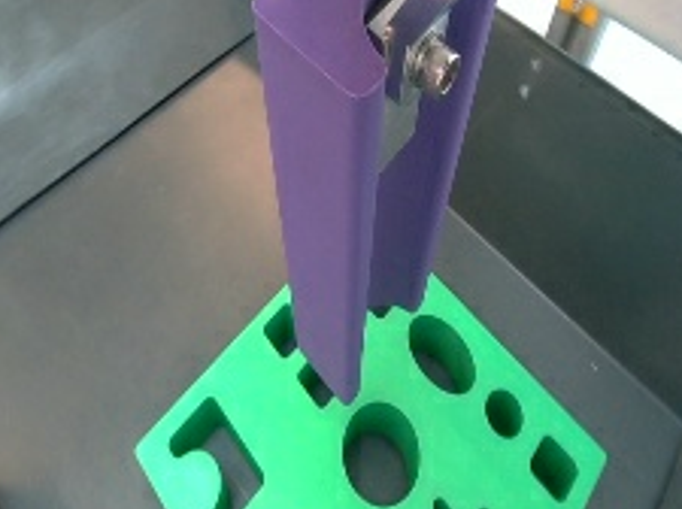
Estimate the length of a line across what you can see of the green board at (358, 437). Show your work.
Actual size: about 30.5 cm
Edges: (147, 437), (589, 437)
Size in the image = 589 - 147 = 442 px
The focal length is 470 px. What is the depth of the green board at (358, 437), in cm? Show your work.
Distance = focal length * actual size / size in the image = 470 * 30.5 / 442 = 32.4 cm
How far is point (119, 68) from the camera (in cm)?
50.7
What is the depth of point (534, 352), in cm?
40.7
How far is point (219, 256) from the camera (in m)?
0.447
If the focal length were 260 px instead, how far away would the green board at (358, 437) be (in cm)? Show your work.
Distance = focal length * actual size / size in the image = 260 * 30.5 / 442 = 17.9 cm
